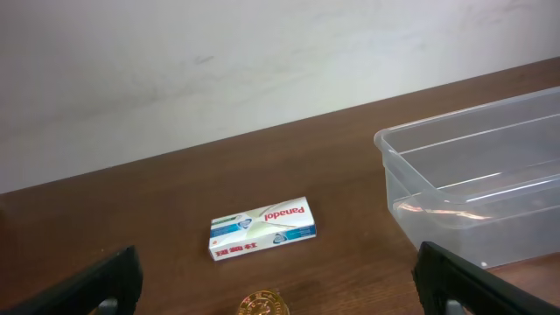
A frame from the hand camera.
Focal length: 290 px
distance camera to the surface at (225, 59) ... 57 cm.
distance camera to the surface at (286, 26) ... 55 cm.
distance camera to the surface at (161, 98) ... 58 cm.
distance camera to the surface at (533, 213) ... 22 cm.
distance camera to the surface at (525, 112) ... 31 cm.
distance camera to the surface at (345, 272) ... 28 cm.
